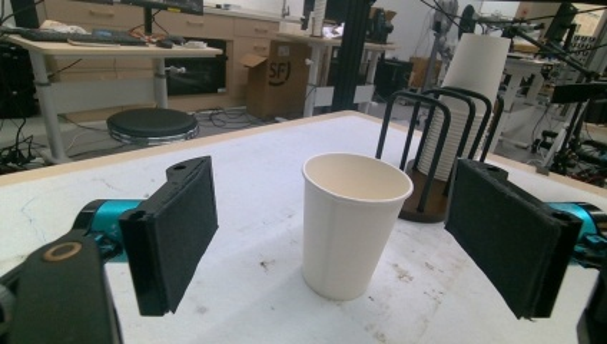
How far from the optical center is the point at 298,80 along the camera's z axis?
2.807 meters

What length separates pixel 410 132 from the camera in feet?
1.323

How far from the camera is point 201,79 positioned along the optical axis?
106.57 inches

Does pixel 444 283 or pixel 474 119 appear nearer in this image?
pixel 444 283

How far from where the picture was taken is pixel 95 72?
6.259 ft

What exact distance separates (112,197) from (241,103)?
2.861m

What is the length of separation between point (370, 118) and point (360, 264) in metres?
0.562

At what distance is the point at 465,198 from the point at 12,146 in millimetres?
2176

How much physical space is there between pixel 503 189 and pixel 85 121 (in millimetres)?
2669

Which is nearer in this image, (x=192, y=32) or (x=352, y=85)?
(x=352, y=85)

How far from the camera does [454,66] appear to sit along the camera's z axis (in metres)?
0.389

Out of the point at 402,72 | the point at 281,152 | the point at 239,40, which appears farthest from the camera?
the point at 402,72

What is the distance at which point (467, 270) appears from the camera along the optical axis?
27.5 cm

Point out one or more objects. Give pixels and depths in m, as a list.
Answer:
- cup [354,221]: 0.189 m

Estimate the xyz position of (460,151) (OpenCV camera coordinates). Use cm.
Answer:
(18.1, -2.4, 35.8)

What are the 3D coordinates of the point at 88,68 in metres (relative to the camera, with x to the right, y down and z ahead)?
(-1.316, -0.633, 1.878)

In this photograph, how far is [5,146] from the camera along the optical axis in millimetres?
1604

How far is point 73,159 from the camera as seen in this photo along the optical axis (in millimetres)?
1680
